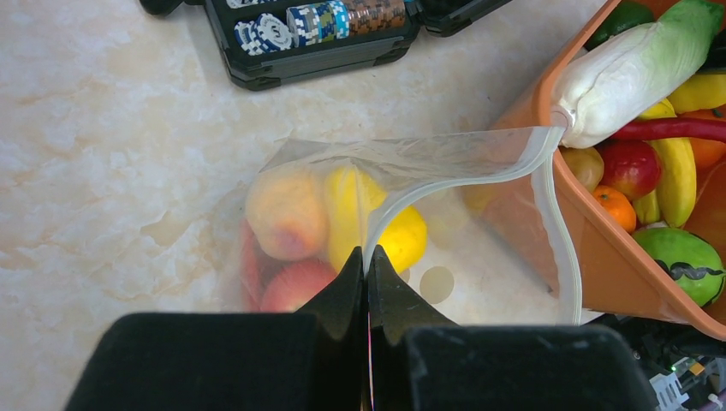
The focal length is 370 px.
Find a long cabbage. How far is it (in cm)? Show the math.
Pixel: (631, 72)
Edges: (615, 36), (660, 101)
Span in pixels = √((660 - 615)² + (101 - 36)²) = 79 px
True span ≈ 7.1 cm
Distance = focal length × true span / span in pixels = 370 × 7.1 / 79 = 33.3 cm
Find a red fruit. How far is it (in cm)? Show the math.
Pixel: (633, 170)
Edges: (628, 141), (633, 199)
Span in pixels = √((633 - 628)² + (199 - 141)²) = 58 px
True span ≈ 6.8 cm
Distance = focal length × true span / span in pixels = 370 × 6.8 / 58 = 43.4 cm
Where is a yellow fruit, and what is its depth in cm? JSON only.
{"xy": [646, 207], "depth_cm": 44.5}
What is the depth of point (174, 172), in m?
0.35
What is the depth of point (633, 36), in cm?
33.2
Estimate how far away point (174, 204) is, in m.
0.35
